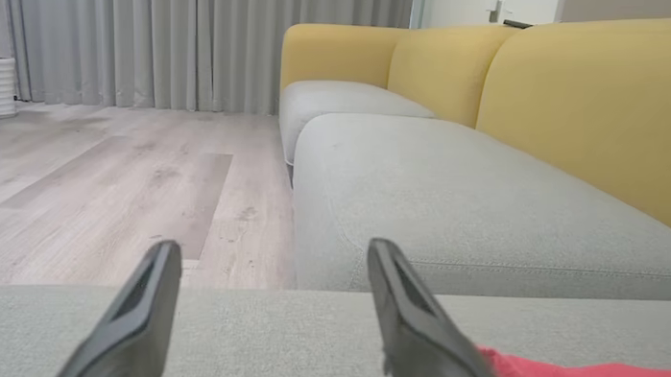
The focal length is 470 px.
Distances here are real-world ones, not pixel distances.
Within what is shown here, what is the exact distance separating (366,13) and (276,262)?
2.742 meters

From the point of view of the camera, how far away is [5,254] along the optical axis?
1101mm

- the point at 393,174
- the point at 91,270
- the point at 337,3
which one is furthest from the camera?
the point at 337,3

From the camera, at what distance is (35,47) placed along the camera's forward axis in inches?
126.88

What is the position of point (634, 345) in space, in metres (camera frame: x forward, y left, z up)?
(0.369, -0.221, -0.118)

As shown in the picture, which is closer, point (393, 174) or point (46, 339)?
point (46, 339)

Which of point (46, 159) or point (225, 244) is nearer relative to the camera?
point (225, 244)

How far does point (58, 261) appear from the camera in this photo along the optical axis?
3.629 feet

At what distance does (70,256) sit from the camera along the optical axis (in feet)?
3.751

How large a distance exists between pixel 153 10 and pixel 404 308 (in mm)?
3709

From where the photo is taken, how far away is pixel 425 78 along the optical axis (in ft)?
6.999

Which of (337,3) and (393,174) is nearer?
(393,174)

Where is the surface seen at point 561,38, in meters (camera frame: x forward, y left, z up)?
(1.301, -0.572, 0.382)

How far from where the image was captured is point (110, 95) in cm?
340.7

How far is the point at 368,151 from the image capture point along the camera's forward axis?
1.021 metres

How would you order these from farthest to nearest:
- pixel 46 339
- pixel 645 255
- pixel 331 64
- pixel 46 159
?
pixel 331 64 → pixel 46 159 → pixel 645 255 → pixel 46 339

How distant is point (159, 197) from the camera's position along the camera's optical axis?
164.8cm

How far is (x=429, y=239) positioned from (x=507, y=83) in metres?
1.031

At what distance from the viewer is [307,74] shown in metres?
2.796

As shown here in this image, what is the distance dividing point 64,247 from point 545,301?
46.44 inches

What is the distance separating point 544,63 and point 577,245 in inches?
31.89

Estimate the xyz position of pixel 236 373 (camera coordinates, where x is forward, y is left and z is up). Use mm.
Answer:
(284, 62, -117)

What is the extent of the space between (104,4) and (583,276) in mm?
3574
